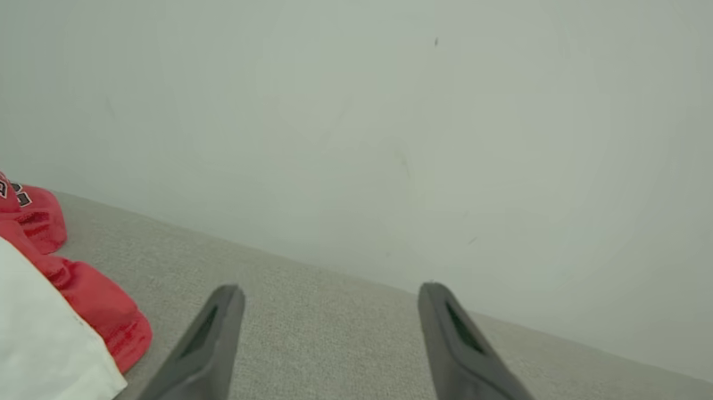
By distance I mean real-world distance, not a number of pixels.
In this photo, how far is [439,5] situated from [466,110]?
0.464 feet

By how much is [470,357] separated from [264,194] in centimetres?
60.2

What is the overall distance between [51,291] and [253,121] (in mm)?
456

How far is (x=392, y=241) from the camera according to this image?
0.71m

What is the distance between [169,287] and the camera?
1.016 ft

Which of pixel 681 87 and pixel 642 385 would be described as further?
pixel 681 87

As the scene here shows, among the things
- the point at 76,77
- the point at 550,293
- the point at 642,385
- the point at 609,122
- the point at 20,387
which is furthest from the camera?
the point at 550,293

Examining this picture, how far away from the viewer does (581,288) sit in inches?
30.36

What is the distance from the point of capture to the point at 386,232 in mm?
702

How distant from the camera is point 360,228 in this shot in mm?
695

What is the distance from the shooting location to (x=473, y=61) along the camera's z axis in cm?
61.6

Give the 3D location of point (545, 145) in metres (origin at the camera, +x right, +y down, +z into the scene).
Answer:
(0.272, -0.077, 0.668)

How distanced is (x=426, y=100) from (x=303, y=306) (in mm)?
385

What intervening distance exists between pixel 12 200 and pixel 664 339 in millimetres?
1011

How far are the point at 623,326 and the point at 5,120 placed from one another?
1.06 m

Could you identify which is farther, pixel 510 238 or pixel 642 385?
pixel 510 238

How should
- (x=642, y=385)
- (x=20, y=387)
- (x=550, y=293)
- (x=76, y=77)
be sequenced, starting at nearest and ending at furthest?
(x=20, y=387) < (x=642, y=385) < (x=76, y=77) < (x=550, y=293)

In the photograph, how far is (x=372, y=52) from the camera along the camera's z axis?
1.967 feet

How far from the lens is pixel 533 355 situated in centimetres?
42.1

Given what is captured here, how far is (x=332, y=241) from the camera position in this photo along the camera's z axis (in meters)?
0.70

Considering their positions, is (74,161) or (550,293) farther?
(550,293)

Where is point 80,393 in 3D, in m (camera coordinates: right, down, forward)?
(-0.125, 0.088, 0.184)

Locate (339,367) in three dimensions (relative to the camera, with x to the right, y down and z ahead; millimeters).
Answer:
(-11, 113, 291)
